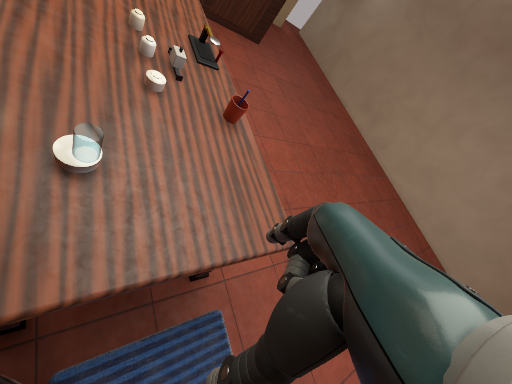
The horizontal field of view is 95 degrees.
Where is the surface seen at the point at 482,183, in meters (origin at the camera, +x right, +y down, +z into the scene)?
(3.305, -0.124, 3.406)

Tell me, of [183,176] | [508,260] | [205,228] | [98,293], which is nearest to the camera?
[98,293]

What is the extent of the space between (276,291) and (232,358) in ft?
5.66

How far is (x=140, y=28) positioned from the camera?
3.471 feet

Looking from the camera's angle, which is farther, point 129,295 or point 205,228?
point 129,295

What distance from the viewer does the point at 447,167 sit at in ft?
12.16

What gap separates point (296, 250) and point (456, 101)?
4.83 metres

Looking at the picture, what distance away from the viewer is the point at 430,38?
384.5 cm

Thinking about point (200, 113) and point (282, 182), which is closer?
point (200, 113)

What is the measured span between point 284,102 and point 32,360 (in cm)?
342.0

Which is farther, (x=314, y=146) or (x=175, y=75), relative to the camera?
(x=314, y=146)

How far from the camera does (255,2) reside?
331.9 cm

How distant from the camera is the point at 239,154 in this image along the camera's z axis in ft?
3.43

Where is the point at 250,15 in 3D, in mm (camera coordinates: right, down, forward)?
(-81, -2613, 3454)

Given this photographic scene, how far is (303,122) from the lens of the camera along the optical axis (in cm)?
343.6

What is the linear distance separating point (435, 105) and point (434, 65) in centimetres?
65.4

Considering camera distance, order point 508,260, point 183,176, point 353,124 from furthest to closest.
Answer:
point 353,124
point 508,260
point 183,176

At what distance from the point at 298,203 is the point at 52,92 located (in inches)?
80.33

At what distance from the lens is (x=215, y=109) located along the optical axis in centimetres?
110.7

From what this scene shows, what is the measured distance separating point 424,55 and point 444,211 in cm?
261.4

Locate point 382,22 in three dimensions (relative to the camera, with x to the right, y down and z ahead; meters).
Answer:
(2.386, -3.197, 4.401)

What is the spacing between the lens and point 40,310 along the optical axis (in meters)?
0.47

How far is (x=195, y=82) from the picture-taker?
112.1 centimetres
